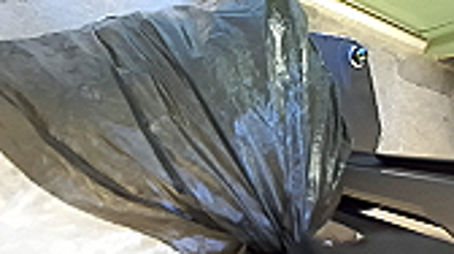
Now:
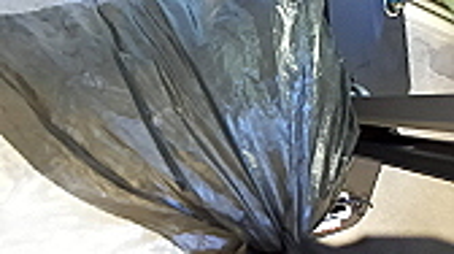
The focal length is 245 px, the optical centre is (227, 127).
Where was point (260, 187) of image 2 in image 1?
moved
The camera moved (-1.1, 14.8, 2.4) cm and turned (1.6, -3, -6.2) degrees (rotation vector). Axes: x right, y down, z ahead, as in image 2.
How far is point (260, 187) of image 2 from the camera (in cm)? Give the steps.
In image 1: it moved, so can't triangulate
Depth by eye ~ 12.4 cm
